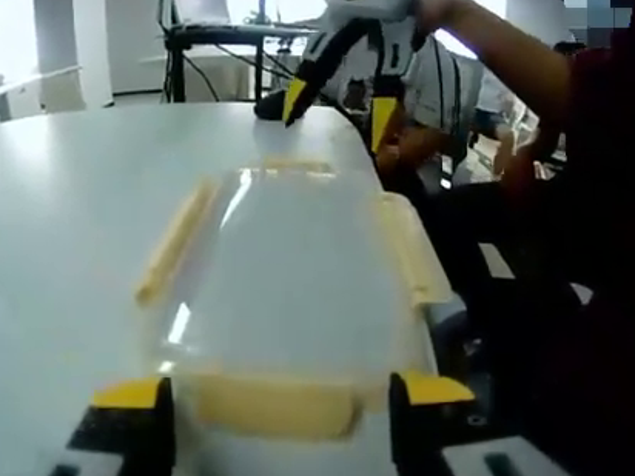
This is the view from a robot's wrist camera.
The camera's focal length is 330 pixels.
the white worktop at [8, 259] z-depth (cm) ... 15.9
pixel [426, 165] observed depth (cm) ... 88.8
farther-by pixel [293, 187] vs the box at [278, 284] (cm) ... 9.8
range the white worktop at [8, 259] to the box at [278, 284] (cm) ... 20.9
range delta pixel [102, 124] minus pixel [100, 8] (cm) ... -225.4
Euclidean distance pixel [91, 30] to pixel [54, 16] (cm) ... 58.0
